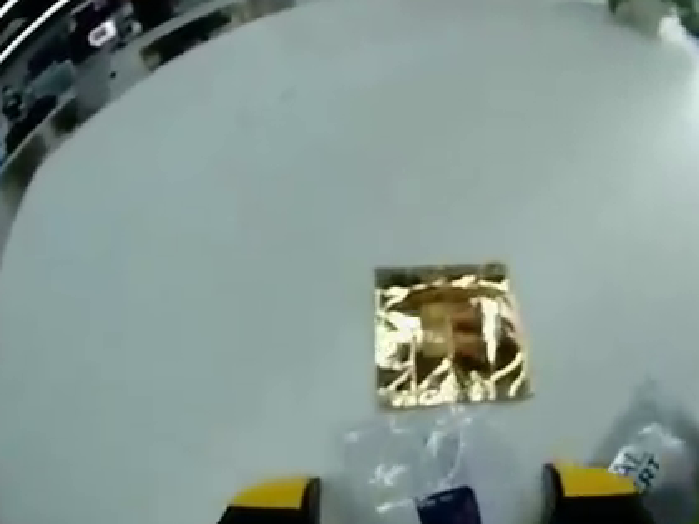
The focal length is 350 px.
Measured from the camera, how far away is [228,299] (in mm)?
178

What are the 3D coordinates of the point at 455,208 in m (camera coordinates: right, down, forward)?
(0.056, -0.030, 0.182)

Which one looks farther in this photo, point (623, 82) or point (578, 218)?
point (623, 82)

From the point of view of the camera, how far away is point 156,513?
117 mm

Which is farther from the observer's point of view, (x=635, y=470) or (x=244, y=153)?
(x=244, y=153)

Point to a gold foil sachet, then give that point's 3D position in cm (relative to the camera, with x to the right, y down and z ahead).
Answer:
[450,334], at (4.2, 3.0, 14.0)

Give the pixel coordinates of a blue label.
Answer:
[429, 513]

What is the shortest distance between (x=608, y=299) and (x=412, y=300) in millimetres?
94

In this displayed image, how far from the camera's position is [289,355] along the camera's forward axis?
0.151 meters

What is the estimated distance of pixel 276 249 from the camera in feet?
0.627

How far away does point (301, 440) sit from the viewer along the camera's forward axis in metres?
0.127

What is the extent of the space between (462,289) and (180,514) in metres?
0.169

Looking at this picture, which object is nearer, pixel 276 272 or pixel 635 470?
pixel 635 470

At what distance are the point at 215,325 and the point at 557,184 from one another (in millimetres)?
207

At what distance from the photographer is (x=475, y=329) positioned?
0.139m

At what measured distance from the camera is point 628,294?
13.0 cm

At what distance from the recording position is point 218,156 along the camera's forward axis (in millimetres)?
273

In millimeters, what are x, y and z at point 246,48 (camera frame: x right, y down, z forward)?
(-192, -360, 502)

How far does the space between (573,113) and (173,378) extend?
0.331m
